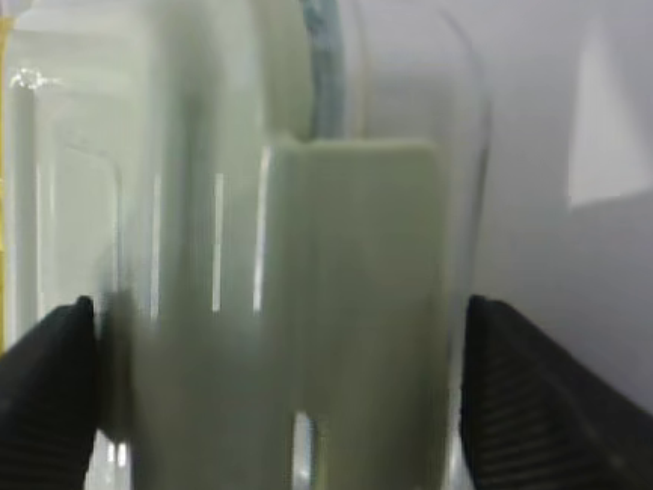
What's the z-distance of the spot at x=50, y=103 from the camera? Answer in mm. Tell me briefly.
I'd estimate 122 millimeters.
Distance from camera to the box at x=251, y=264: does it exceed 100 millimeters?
no
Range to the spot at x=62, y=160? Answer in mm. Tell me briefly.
I'd say 121 millimeters.
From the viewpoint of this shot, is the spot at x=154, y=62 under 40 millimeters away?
no
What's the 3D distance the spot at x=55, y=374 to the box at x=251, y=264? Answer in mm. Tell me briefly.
About 31 millimeters.
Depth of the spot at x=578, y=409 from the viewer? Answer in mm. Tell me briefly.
The depth is 87 millimeters.
